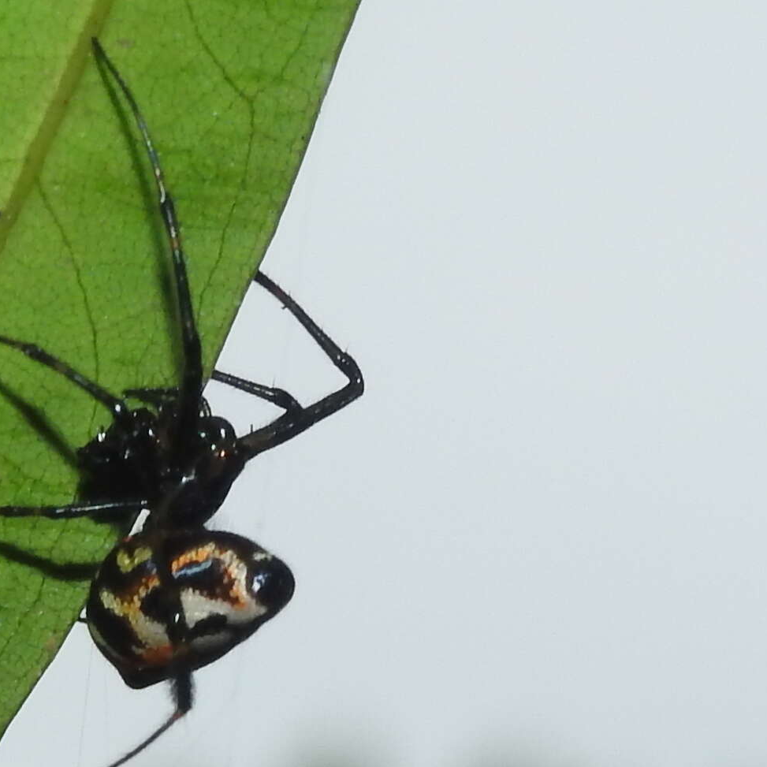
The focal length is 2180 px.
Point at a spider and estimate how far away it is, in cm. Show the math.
Location: (178, 491)
Edge pixels: (97, 45), (160, 736)
Apparent span = sqrt((160 - 97)**2 + (736 - 45)**2) = 694 px
Actual span ~ 2.2 cm
Depth = focal length * actual span / apparent span = 2180 * 2.2 / 694 = 6.9 cm
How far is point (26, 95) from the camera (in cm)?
5.1
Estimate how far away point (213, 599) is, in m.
0.07
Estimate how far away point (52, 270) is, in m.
0.05
